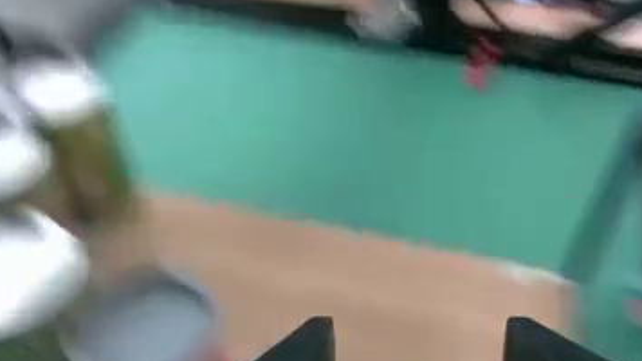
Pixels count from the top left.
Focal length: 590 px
* **distant one of the surface at x=458, y=195, the surface at x=320, y=257:** the surface at x=458, y=195
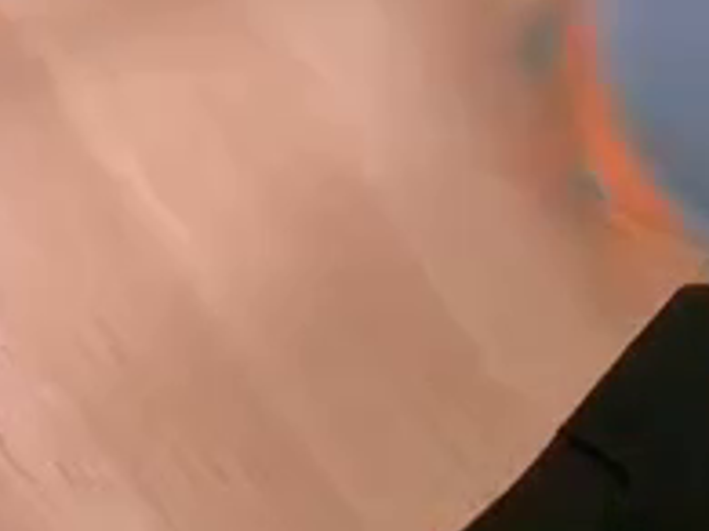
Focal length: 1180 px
* **distant one of the surface at x=670, y=212, the surface at x=336, y=143:** the surface at x=336, y=143
